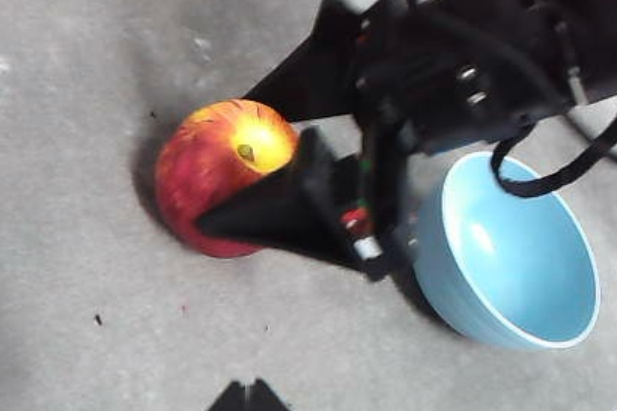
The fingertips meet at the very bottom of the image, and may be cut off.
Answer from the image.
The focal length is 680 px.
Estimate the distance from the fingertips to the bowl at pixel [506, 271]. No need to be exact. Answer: 37 cm.
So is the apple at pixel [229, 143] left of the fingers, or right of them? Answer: Left.
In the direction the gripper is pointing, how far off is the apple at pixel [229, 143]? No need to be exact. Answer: 20 cm.
